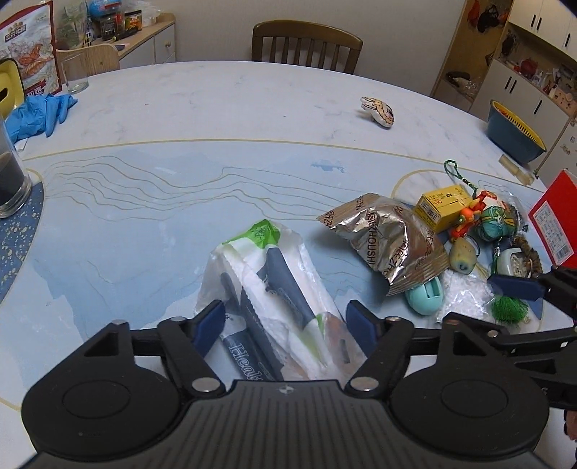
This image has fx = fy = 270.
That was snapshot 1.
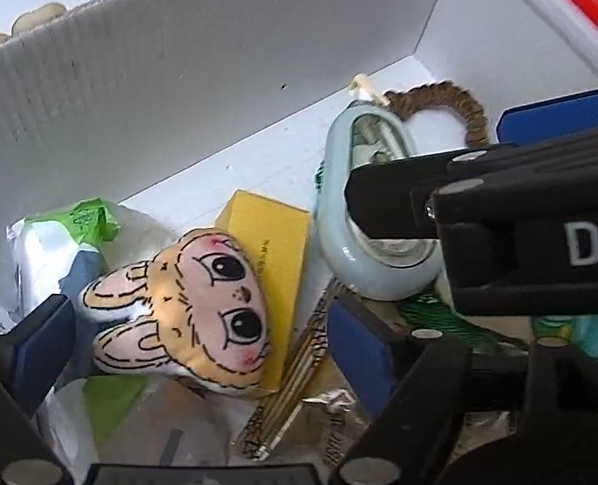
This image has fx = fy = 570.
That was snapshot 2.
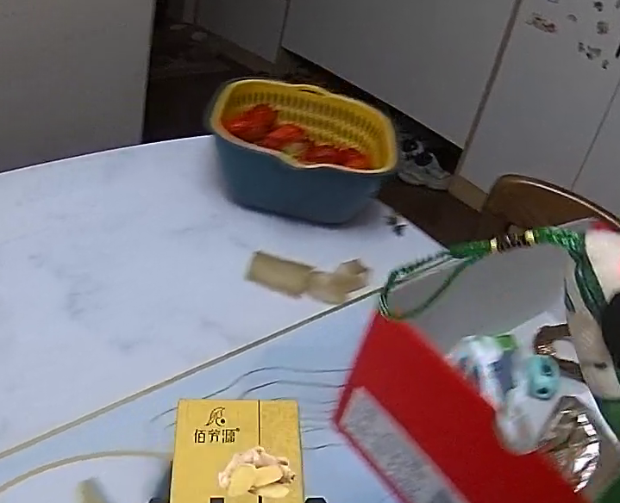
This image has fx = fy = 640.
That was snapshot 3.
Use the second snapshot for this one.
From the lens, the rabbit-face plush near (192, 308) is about 16.5 centimetres away.
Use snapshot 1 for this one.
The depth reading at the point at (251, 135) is 29.9 centimetres.
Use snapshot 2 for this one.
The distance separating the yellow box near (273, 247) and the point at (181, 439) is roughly 7.6 centimetres.
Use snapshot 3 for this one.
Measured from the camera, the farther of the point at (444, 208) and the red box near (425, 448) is the point at (444, 208).
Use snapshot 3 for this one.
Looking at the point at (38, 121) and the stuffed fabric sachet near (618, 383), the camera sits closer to the stuffed fabric sachet near (618, 383).
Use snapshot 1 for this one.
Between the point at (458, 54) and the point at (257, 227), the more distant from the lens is the point at (458, 54).
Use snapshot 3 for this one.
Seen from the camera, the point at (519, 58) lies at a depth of 204.7 centimetres.
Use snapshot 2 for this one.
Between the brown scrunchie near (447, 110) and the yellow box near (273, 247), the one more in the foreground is the yellow box.
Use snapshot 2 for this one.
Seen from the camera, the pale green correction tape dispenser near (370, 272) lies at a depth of 20.4 centimetres.
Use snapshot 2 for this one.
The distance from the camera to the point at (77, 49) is 15.8 centimetres.
